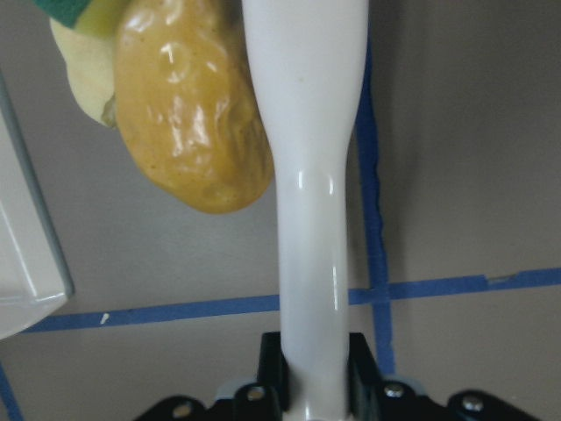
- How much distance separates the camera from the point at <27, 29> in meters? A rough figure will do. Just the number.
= 0.19
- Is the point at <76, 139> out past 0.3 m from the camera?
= No.
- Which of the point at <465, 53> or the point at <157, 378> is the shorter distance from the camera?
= point at <465, 53>
